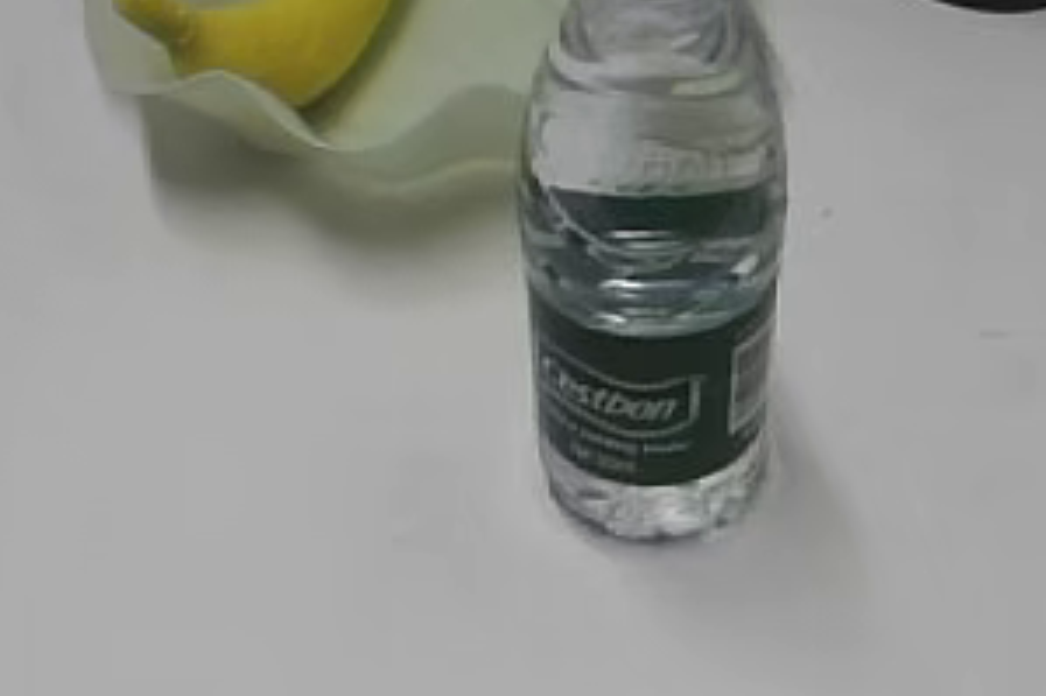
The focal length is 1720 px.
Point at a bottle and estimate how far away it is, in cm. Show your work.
Location: (648, 194)
Edge pixels: (519, 187), (785, 187)
Size in the image = 785 - 519 = 266 px
Physical size: about 5.6 cm
Distance from the camera = focal length * physical size / size in the image = 1720 * 5.6 / 266 = 36.2 cm
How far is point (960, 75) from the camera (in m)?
0.538
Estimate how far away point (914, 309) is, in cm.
47.7
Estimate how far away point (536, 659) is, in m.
0.411
